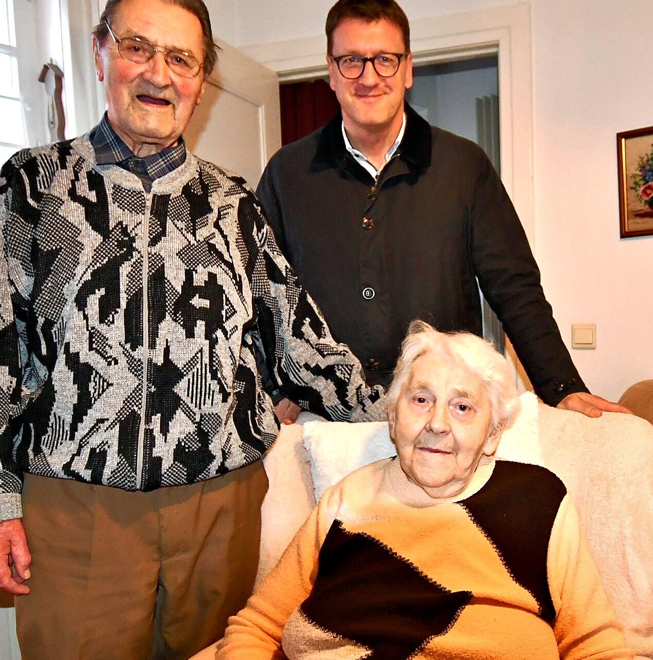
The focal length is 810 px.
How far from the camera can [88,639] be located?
52.6 inches

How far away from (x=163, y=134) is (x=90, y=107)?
4.84 ft

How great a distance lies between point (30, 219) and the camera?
1387 mm

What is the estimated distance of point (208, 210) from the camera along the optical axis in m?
1.50

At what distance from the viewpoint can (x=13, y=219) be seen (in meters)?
1.38

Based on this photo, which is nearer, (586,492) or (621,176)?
(586,492)

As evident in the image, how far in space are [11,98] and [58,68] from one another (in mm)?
196

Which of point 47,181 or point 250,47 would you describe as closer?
point 47,181

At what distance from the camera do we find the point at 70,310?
4.45 feet

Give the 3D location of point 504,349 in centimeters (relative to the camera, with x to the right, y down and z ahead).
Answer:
(68, 8, 314)

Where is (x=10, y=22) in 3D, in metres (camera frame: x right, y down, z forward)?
(-1.03, -1.00, 2.64)

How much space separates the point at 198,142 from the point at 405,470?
185 centimetres

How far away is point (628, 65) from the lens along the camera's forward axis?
2.87m

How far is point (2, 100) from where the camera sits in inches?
102

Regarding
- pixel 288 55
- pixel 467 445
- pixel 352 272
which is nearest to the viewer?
pixel 467 445

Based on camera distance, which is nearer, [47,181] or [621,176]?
[47,181]

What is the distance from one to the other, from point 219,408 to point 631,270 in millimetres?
1987

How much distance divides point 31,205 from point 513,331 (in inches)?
41.6

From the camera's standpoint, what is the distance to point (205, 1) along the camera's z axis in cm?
337

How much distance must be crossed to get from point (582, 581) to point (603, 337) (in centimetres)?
188

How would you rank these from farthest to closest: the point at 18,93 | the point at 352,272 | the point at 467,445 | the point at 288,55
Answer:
the point at 288,55 > the point at 18,93 > the point at 352,272 > the point at 467,445

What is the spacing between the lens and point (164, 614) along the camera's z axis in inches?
56.5

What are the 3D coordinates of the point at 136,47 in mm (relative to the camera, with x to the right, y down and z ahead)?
(-335, -497, 1431)
